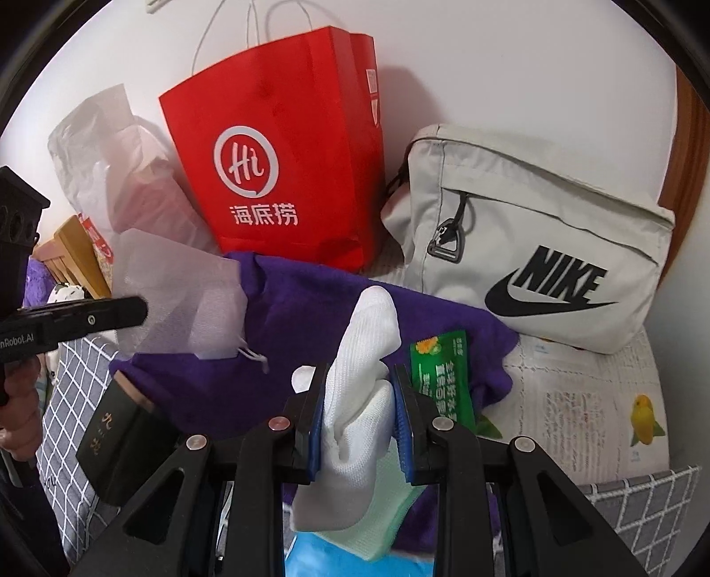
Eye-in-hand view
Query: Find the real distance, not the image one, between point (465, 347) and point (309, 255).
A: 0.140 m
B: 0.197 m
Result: B: 0.197 m
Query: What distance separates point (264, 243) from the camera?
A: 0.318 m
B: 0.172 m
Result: A: 0.318 m
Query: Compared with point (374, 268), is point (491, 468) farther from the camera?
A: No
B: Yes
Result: A: No
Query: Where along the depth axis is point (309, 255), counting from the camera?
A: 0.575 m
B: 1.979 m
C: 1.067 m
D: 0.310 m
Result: D: 0.310 m
